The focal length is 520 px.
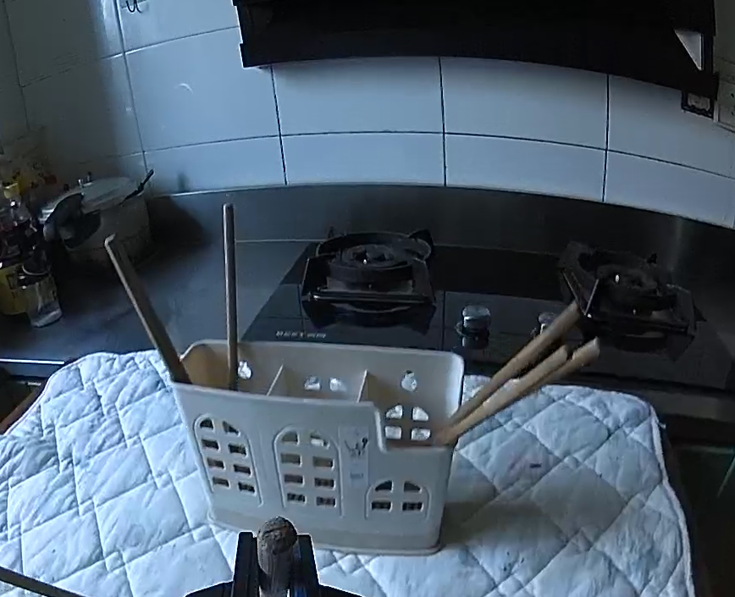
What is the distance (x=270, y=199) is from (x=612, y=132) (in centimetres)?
71.7

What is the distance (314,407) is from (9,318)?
33.36 inches

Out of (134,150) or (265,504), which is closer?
(265,504)

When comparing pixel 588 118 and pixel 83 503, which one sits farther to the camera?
pixel 588 118

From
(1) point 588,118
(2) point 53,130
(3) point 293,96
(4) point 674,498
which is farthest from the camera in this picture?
(2) point 53,130

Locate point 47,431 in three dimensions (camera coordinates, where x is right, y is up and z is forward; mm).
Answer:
(-360, -139, 496)

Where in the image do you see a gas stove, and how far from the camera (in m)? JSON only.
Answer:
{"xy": [371, 284], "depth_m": 0.812}

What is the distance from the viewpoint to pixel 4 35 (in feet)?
3.137

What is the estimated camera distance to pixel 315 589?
88 millimetres

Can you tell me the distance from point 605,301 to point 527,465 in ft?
1.349

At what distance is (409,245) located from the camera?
3.002ft

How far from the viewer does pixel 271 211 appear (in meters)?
1.087

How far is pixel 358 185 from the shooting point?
3.413 ft

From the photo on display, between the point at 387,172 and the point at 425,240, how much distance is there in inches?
7.92

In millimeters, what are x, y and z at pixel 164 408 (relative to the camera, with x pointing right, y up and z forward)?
(-222, -117, 532)

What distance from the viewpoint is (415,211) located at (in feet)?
3.423

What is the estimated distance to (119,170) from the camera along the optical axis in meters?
1.118

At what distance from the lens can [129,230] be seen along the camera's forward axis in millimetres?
1000
